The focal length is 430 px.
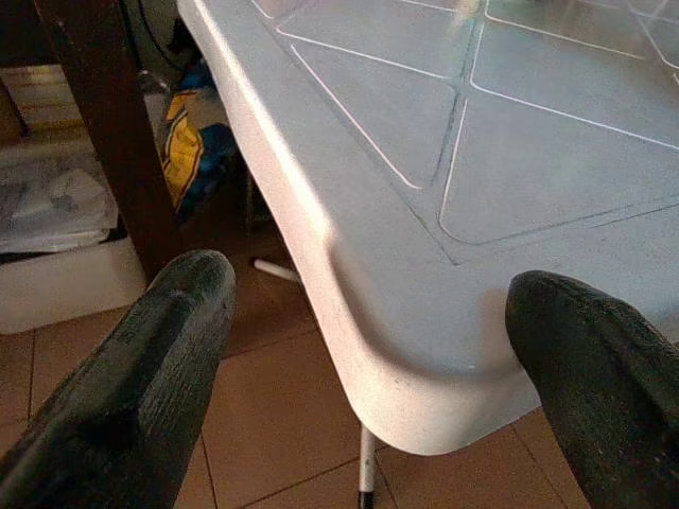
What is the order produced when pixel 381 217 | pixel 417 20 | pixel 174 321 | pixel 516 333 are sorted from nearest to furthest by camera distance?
pixel 174 321
pixel 516 333
pixel 381 217
pixel 417 20

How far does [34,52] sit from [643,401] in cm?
50.6

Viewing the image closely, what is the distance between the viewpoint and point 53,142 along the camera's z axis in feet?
2.839

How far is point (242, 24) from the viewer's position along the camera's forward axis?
0.236 m

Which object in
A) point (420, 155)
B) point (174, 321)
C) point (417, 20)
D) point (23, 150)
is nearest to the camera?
point (174, 321)

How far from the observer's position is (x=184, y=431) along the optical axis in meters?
0.074

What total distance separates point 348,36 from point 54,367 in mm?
909

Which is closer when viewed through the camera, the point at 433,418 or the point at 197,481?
the point at 433,418

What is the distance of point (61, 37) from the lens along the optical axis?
0.380 meters

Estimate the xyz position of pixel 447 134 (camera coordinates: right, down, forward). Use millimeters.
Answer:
(39, -45, 164)

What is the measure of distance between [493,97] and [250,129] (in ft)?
0.362

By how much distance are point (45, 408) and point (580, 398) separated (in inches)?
3.28

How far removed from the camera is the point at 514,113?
7.25 inches

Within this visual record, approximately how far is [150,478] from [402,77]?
182mm

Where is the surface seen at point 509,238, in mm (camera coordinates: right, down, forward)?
(49, -4, 127)

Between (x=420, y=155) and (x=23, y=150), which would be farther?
(x=23, y=150)

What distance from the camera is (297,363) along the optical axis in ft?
2.904

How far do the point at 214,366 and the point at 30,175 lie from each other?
0.943m

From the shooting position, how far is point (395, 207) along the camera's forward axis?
133mm

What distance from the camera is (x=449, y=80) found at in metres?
0.198

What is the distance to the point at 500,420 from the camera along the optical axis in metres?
0.107

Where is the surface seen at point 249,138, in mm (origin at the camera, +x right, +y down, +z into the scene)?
(-44, -52, 197)
